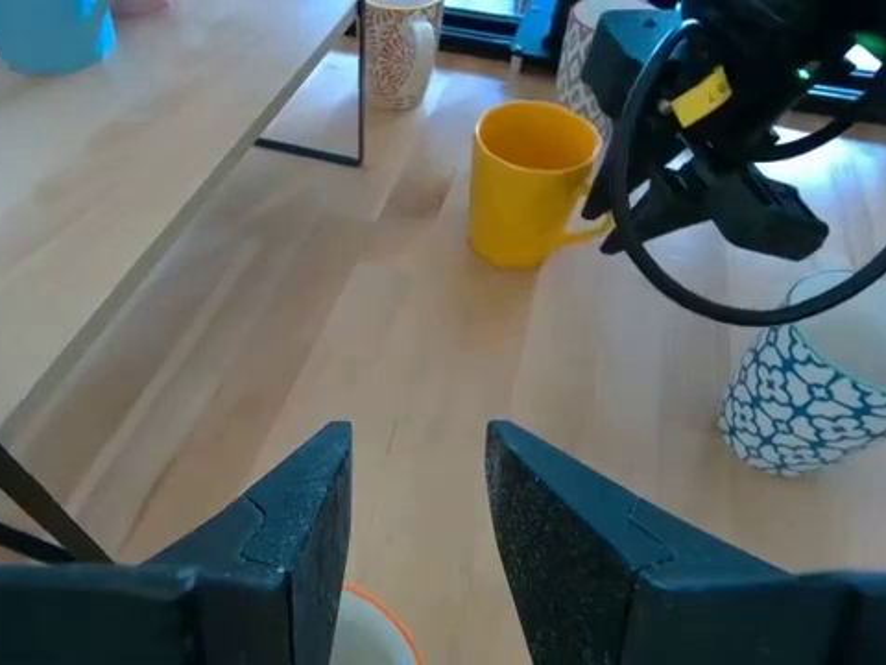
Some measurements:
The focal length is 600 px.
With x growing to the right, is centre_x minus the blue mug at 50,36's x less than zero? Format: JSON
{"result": "no"}

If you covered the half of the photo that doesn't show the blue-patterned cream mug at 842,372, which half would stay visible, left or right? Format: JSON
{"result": "right"}

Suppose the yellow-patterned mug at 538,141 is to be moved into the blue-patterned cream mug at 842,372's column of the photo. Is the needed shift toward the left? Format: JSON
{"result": "no"}

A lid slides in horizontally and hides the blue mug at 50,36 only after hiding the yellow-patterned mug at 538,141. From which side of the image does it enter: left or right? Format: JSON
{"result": "right"}

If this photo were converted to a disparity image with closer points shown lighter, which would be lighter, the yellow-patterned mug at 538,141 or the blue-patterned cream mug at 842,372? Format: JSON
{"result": "the blue-patterned cream mug"}

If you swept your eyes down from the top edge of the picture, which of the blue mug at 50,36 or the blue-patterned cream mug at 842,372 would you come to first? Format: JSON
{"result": "the blue mug"}

